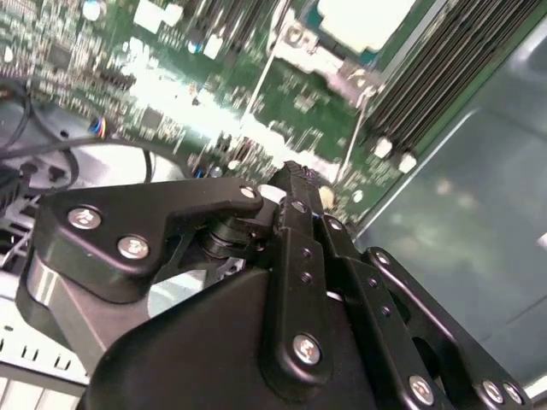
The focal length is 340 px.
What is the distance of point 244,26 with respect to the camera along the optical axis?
0.184 m

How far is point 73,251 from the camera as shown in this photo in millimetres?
62

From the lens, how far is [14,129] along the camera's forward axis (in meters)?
0.216

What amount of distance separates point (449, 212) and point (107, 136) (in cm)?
20.4

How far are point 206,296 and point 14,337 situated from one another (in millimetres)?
189

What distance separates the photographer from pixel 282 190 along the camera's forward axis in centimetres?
13.8

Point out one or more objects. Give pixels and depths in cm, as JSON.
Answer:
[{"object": "silver cpu cover", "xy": [323, 61], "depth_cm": 19.1}]

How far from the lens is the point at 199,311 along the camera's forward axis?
6.7cm

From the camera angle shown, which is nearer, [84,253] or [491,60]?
[84,253]

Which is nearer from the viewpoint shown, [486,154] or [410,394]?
[410,394]

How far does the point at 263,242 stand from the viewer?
11.8cm

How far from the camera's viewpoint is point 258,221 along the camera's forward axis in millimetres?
116

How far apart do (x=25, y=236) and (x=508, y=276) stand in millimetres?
271

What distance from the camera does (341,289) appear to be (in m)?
0.097

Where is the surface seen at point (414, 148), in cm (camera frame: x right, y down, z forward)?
(9.2, -3.6, 21.9)

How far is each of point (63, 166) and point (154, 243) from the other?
21.3 centimetres

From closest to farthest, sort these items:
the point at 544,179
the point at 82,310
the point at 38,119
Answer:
the point at 82,310, the point at 544,179, the point at 38,119

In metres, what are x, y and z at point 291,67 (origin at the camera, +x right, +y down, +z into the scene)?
(0.011, -0.079, 0.198)
